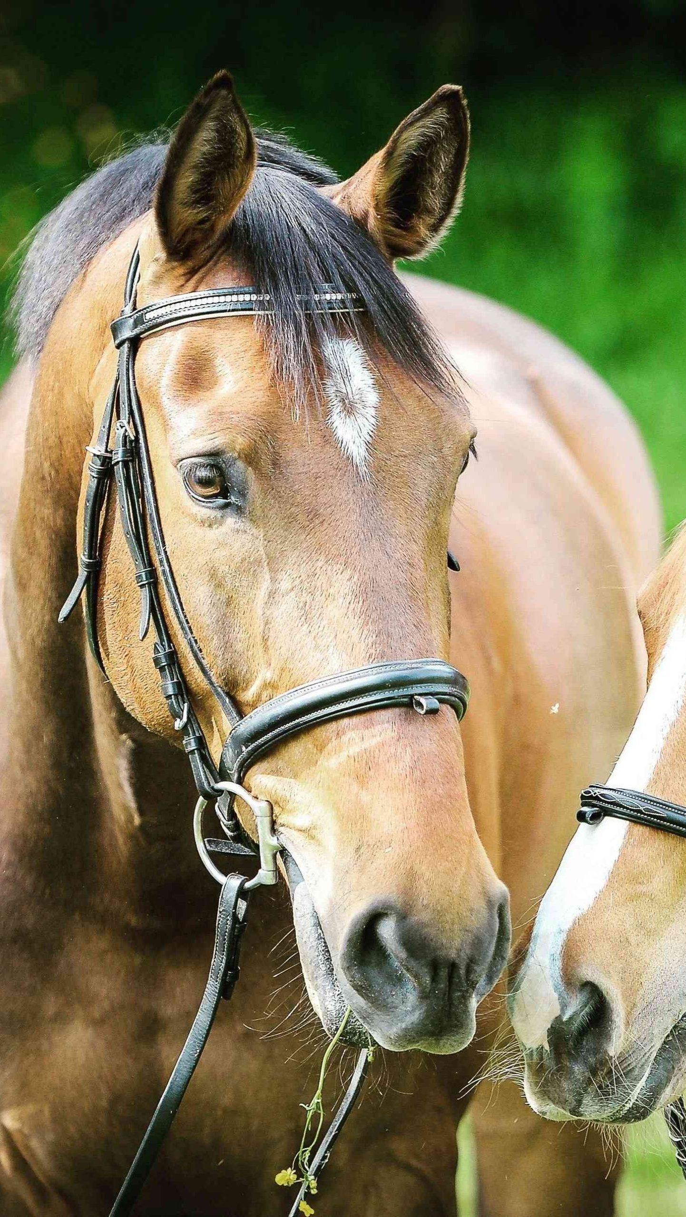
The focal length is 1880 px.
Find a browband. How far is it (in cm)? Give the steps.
Pixel: (220, 308)
Edge pixels: (112, 323), (354, 294)
Apparent span = sqrt((354 - 112)^2 + (323 - 294)^2) = 244 px
Physical span: about 17.0 cm
Distance = focal length * physical span / apparent span = 1880 * 17.0 / 244 = 131.0 cm
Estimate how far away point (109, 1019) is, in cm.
152.4
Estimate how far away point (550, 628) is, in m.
1.939
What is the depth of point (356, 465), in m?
1.270
